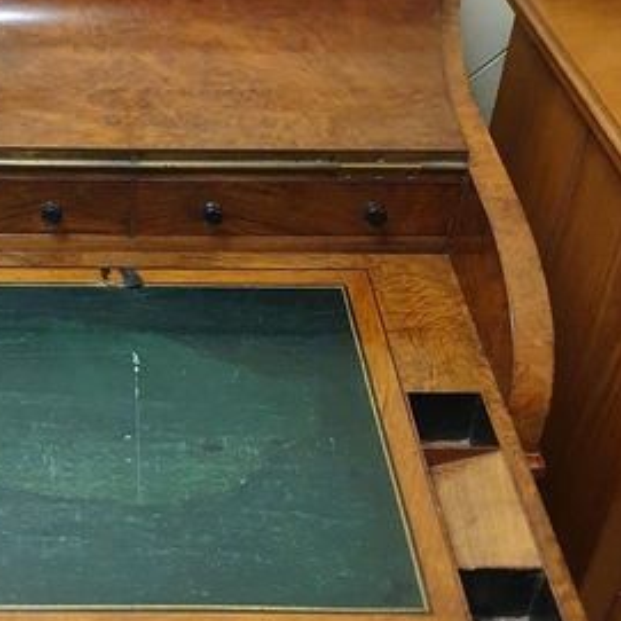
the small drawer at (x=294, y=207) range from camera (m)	1.243
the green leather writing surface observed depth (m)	1.091
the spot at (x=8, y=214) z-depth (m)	1.241
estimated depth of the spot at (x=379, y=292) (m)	1.220
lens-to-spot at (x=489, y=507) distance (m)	1.076
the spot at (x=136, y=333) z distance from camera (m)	1.175
